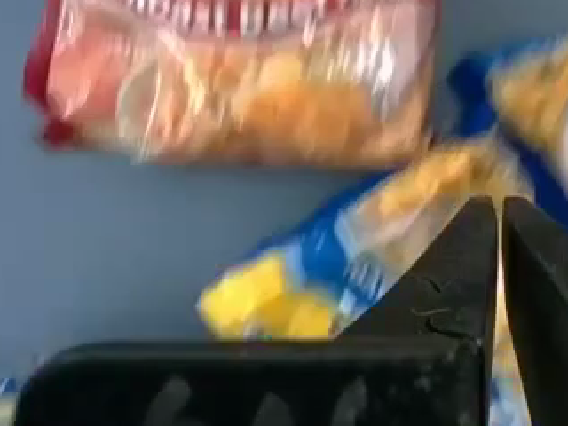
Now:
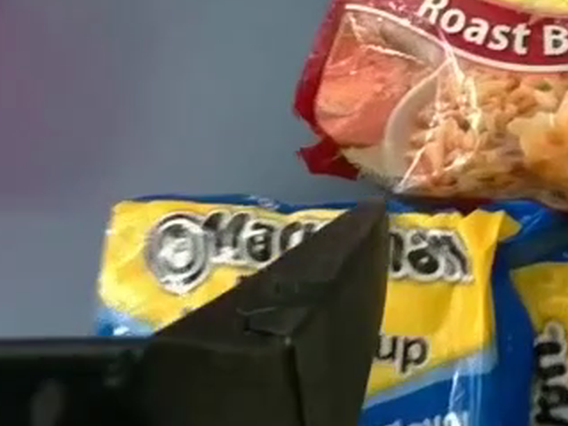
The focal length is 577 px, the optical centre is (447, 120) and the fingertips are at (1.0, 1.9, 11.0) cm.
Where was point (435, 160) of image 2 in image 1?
[167, 134]
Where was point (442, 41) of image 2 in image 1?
[155, 22]
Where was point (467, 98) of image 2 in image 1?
[183, 75]
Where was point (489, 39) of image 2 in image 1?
[195, 19]
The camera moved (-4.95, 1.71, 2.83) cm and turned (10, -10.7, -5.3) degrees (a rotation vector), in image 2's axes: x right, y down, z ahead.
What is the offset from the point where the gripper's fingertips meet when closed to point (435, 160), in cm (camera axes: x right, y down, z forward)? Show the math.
Match in image 1: (167, 134)
Lens distortion: small
Corrected for the turn = (167, 134) rotated by (-10, 10.7, 5.3) degrees = (283, 212)
Disparity in x = 283 - 435 = -152 px
Pixels from centre = 283 - 447 = -164 px
Depth = (focal length × move right - pixels from centre × move ahead) / disparity = (577 × (-4.95) - (-164) × 2.83) / (-152) = (-2856.15 - (-464.12)) / (-152) = -2392.03 / (-152) = 15.7 cm
Right of the camera = (x - centre x) × depth / focal length = (435 - 447) × 15.7 / 577 = -0.3 cm
Down from the camera = (y - centre y) × depth / focal length = (160 - 120) × 15.7 / 577 = 1.1 cm
Offset = (right, down, depth) - fingertips = (-0.3, 1.1, 15.7) - (1.0, 1.9, 11.0) = (-1.3, -0.8, 4.7) cm
Between the fingers? no
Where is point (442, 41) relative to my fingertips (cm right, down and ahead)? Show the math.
Match in image 1: (155, 22)
Lens distortion: small
Corrected for the turn = (155, 22) rotated by (-10, 10.7, 5.3) degrees = (288, 108)
Disparity in x = 288 - 442 = -154 px
Pixels from centre = 288 - 447 = -159 px
Depth = (focal length × move right - pixels from centre × move ahead) / disparity = (577 × (-4.95) - (-159) × 2.83) / (-154) = (-2856.15 - (-449.97)) / (-154) = -2406.18 / (-154) = 15.6 cm
Right of the camera = (x - centre x) × depth / focal length = (442 - 447) × 15.6 / 577 = -0.1 cm
Down from the camera = (y - centre y) × depth / focal length = (41 - 120) × 15.6 / 577 = -2.1 cm
Offset = (right, down, depth) - fingertips = (-0.1, -2.1, 15.6) - (1.0, 1.9, 11.0) = (-1.1, -4.0, 4.6) cm
Between the fingers? no
